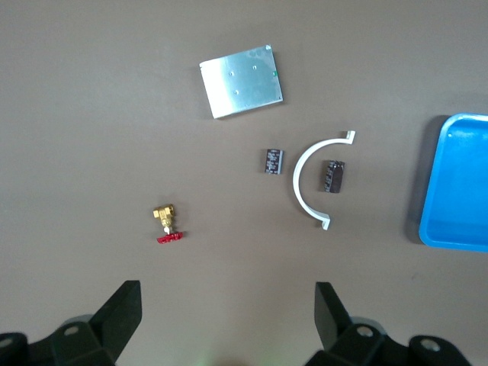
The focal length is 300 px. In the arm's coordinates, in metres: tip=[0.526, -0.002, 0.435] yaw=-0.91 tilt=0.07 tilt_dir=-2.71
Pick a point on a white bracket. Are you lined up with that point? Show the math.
White bracket: at (321, 216)
Going straight down, the gripper lands at: (244, 183)
Offset right in the picture ≈ 0.151 m
Offset up in the picture ≈ -0.065 m
Picture right, in the arm's axes = (cos(yaw), sin(yaw)) = (cos(-0.91), sin(-0.91)) = (0.614, -0.790)
Picture up, in the arm's axes = (-sin(yaw), cos(yaw)) = (0.790, 0.614)
Move = offset right × picture right + offset up × picture up = 0.151 × (0.614, -0.790) + (-0.065) × (0.790, 0.614) = (0.041, -0.159) m
Target = tip + move = (0.526, -0.002) + (0.041, -0.159) = (0.567, -0.161) m
Distance to move = √(0.041² + (-0.159)²) = 0.164 m
Lined up (within 0.02 m)? 0.164 ≥ 0.02, so no
